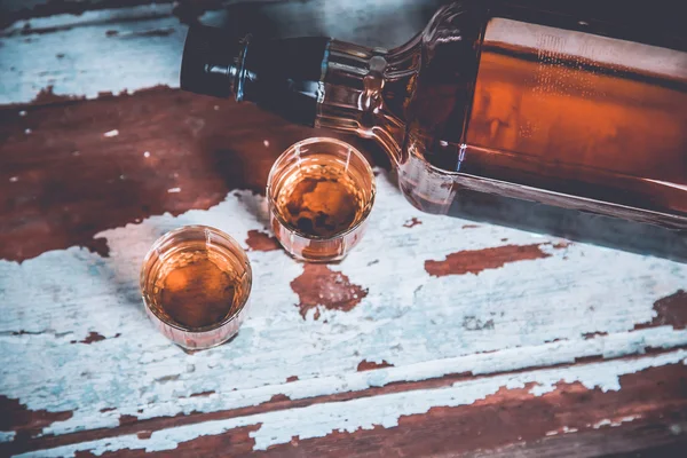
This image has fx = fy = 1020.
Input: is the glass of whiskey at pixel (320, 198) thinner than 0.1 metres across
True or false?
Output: true
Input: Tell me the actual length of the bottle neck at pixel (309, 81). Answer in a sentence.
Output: The longest side of the bottle neck at pixel (309, 81) is approximately 0.099 metres.
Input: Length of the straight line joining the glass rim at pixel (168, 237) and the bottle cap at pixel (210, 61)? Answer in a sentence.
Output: The glass rim at pixel (168, 237) and the bottle cap at pixel (210, 61) sit about 0.089 metres from each other.
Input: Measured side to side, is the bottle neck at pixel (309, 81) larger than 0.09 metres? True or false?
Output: false
